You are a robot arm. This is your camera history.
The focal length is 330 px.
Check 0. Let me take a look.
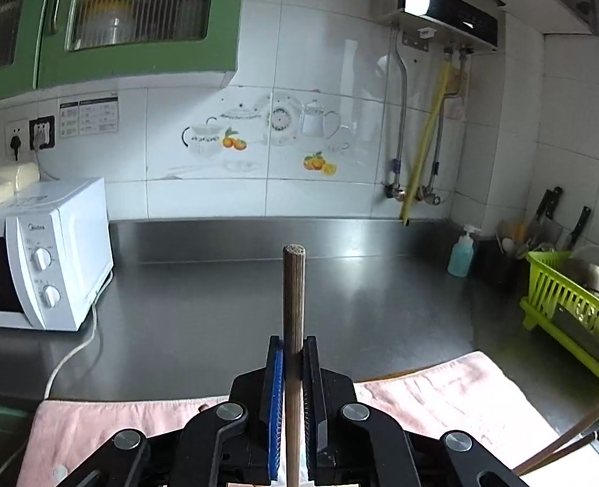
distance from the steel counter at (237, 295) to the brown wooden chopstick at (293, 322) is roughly 659 millimeters
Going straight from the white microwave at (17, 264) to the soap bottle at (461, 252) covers 1122 millimeters.
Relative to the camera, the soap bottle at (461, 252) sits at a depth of 941 millimeters.
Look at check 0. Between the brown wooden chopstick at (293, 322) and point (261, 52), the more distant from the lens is point (261, 52).
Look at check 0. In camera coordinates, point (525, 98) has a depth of 827 millimeters.
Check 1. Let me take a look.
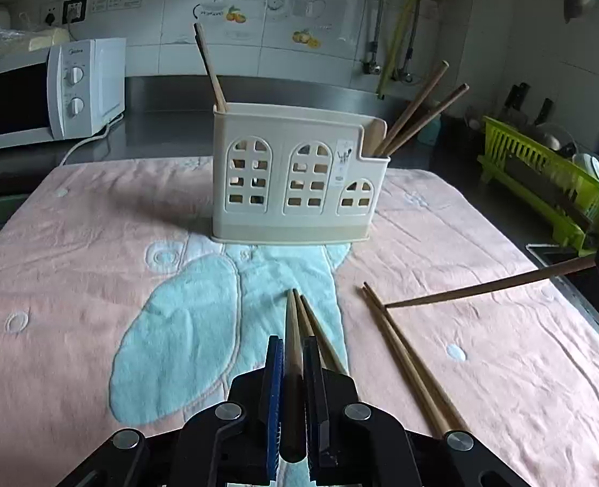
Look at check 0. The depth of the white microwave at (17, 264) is 429 millimeters.
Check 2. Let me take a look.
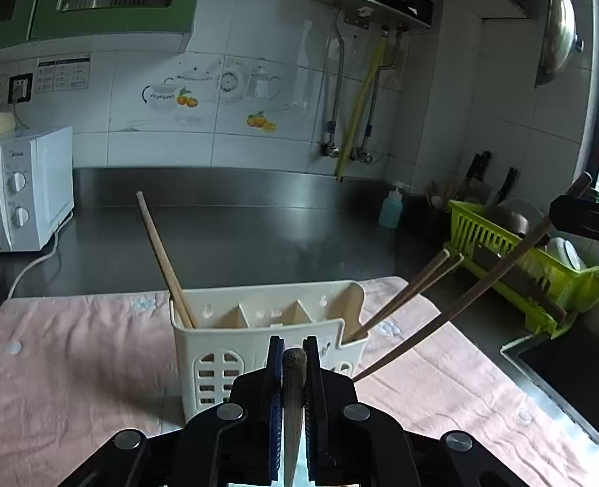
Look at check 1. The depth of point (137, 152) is 599 millimeters.
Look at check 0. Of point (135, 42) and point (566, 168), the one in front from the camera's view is point (135, 42).
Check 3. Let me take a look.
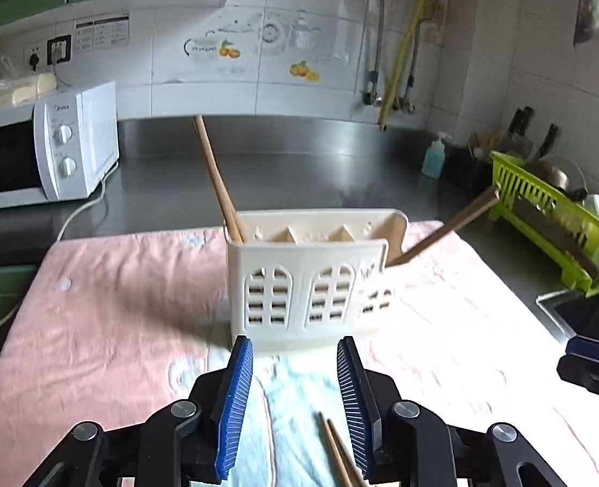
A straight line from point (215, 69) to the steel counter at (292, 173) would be 408 millimeters long.
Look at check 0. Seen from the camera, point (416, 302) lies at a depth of 783 millimeters.
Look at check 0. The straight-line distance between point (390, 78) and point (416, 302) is 637 millimeters.
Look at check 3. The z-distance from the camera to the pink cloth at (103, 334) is 334 millimeters.
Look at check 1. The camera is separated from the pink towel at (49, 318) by 225 millimeters.
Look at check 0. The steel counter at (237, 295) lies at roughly 747 millimeters from the camera.
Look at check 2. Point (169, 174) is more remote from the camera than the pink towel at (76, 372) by 625 millimeters.
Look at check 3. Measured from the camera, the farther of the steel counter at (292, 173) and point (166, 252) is the steel counter at (292, 173).
